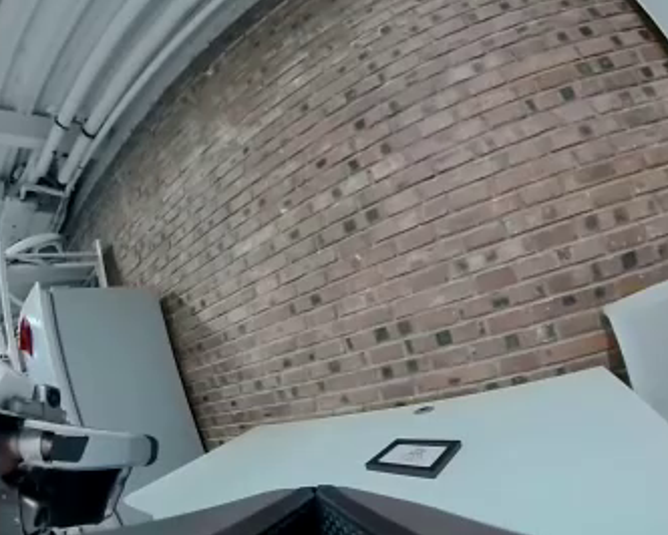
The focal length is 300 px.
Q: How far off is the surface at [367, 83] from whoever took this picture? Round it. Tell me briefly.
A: Along the camera's viewing axis, the surface at [367, 83] is 97 cm out.
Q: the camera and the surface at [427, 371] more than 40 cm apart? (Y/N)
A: Y.
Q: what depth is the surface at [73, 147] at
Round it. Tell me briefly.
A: In camera coordinates, the surface at [73, 147] has a depth of 152 cm.
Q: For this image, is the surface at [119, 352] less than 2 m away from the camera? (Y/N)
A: Y.
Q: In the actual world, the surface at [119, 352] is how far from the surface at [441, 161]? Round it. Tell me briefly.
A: The surface at [119, 352] and the surface at [441, 161] are 137 cm apart.
